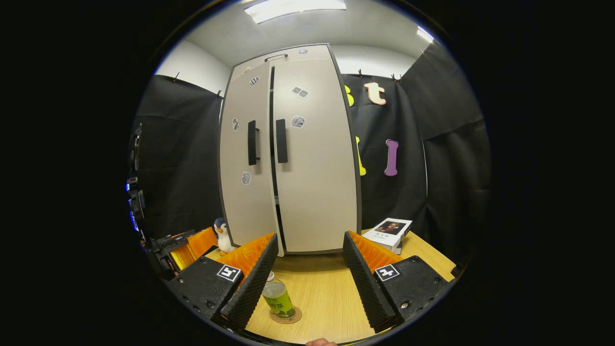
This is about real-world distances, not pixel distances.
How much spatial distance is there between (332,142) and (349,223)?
230 mm

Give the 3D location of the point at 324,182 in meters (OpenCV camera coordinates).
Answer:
(0.039, -0.005, 0.344)

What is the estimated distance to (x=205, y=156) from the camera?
0.669 metres

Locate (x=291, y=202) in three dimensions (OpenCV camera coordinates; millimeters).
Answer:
(-40, 50, 355)

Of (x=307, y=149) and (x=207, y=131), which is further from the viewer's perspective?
(x=207, y=131)

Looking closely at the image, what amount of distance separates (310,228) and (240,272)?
11.87 inches

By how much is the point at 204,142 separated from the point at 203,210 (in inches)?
18.26

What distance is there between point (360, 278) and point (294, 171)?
30.0cm

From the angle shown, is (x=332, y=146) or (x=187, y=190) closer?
(x=332, y=146)

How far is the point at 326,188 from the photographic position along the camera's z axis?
34.5 centimetres

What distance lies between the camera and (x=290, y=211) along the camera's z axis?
0.358 m

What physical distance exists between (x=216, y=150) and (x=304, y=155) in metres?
0.659

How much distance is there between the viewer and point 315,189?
0.347m

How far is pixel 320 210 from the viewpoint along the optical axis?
13.80 inches

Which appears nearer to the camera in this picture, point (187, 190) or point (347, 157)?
point (347, 157)

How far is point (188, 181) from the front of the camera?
2.044ft

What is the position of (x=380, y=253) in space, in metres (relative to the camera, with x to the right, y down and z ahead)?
(0.059, 0.063, 0.093)

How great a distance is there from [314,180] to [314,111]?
20.3cm

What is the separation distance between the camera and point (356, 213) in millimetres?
344

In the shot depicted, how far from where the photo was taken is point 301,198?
0.352 metres

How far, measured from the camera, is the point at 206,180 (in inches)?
27.19
